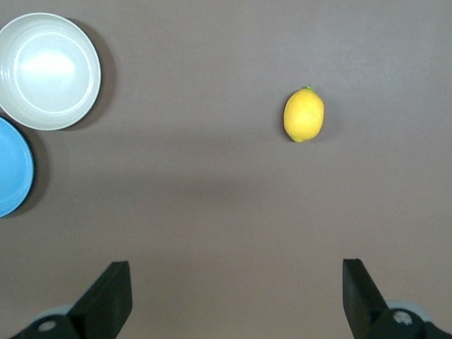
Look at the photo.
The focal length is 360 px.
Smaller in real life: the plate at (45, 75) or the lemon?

The lemon

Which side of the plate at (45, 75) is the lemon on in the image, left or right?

Right

